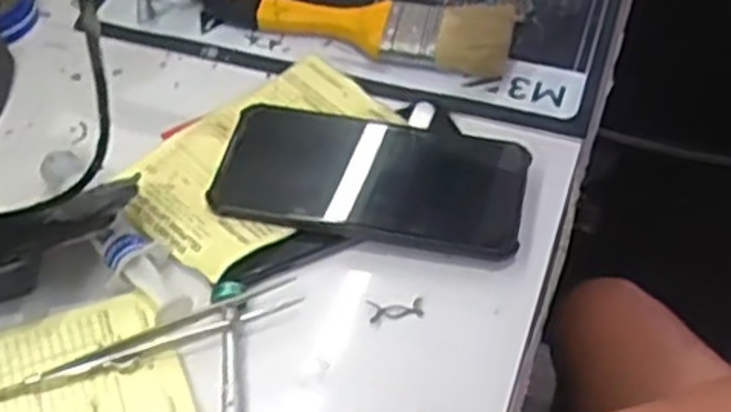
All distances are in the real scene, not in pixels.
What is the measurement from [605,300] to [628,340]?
37mm

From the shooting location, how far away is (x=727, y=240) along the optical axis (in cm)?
96.7

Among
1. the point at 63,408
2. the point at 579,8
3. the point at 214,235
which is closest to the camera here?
the point at 63,408

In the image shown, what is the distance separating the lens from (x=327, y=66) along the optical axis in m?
0.563

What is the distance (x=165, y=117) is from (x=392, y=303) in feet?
0.675

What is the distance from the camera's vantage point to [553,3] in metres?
0.609

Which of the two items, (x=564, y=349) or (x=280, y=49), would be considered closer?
(x=280, y=49)

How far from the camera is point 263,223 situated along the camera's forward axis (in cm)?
47.6

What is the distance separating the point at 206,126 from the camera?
533mm

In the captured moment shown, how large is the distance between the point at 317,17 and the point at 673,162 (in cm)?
47.6

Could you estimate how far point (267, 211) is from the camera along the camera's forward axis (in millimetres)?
476

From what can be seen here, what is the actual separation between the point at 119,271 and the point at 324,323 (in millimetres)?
108

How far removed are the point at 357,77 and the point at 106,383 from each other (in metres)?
0.249

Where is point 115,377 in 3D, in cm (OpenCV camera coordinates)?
(-11.5, 8.0, 42.3)

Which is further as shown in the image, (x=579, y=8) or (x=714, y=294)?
(x=714, y=294)

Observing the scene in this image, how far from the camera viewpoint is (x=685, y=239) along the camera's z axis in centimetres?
97.6

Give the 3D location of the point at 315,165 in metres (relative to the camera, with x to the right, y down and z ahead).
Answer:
(-0.027, -0.022, 0.486)

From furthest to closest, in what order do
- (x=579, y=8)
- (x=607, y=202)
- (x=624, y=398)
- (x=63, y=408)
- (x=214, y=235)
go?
(x=607, y=202) → (x=624, y=398) → (x=579, y=8) → (x=214, y=235) → (x=63, y=408)

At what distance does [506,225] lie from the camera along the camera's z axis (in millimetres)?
466

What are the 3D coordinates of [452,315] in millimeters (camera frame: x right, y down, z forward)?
(44, 56, 447)

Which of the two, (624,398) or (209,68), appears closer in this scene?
(209,68)

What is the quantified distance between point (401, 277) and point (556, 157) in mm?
125

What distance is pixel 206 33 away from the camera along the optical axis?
59.9 cm
